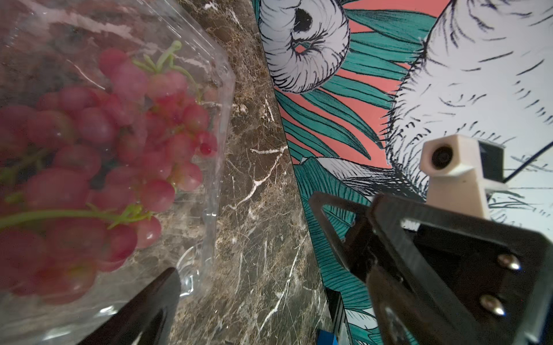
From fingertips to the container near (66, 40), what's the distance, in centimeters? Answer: 19.5 cm
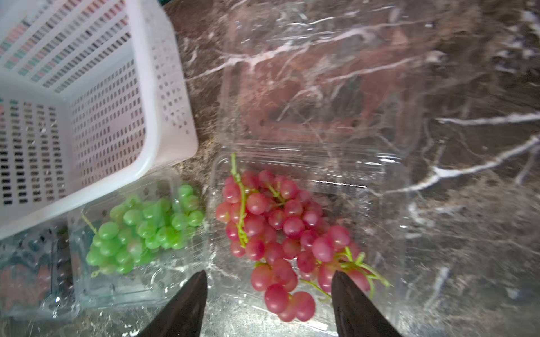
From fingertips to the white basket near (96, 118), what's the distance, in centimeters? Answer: 40.0 cm
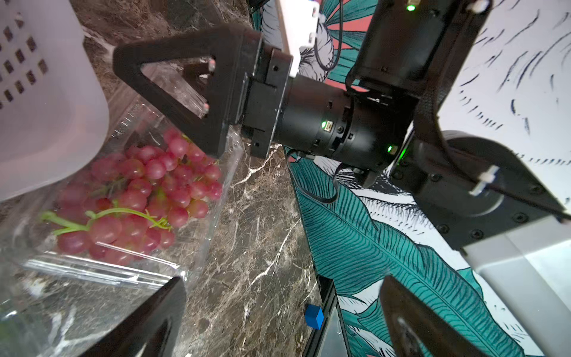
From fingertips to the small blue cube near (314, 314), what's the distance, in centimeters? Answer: 43.8 cm
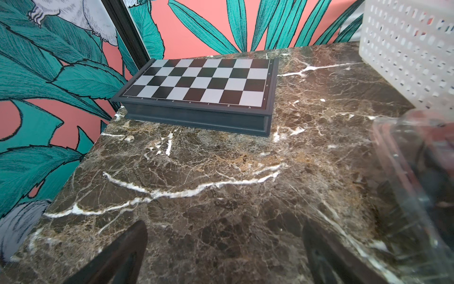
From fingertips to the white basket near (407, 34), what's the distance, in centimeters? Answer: 28.6 cm
